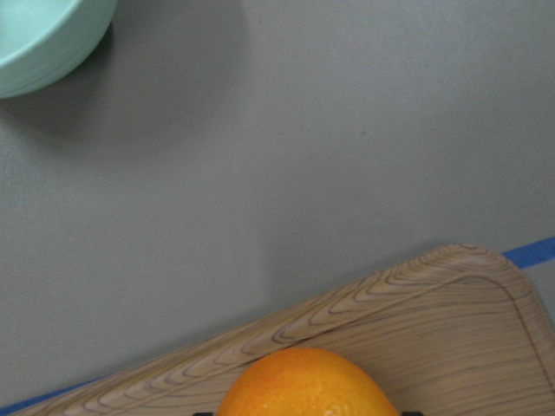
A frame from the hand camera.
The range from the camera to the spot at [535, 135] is 19.9 cm.
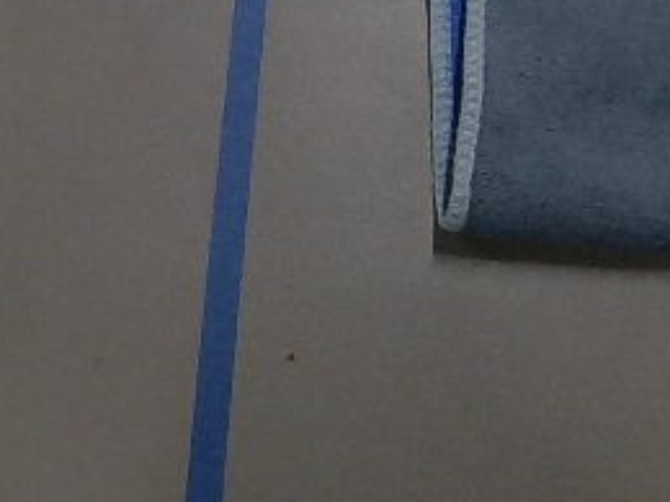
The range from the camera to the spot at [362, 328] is 33.9 cm.
